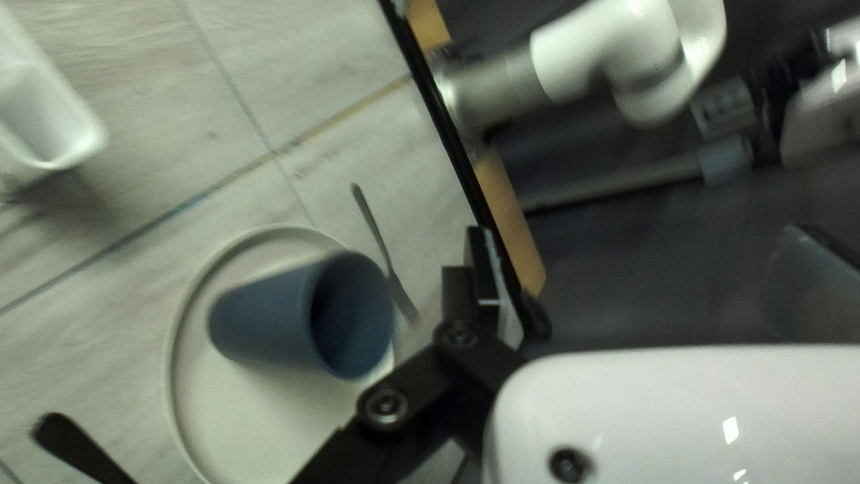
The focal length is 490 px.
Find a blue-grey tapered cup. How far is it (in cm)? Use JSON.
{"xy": [306, 318], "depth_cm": 30.9}
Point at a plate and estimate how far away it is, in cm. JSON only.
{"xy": [255, 414], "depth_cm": 43.2}
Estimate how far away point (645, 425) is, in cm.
7.2
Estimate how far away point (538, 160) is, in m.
1.078
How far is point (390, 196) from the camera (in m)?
0.622
